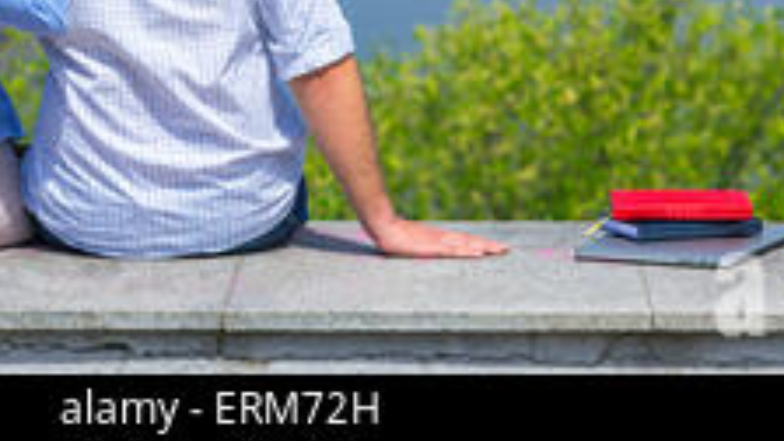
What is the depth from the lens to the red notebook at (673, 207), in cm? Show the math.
Opposite edges: (609, 204), (753, 204)
True span across the view ~ 25.7 cm
Apparent span = 753 - 609 = 144 px
Focal length ~ 2280 px
Depth = focal length * true span / apparent span = 2280 * 25.7 / 144 = 406.9 cm
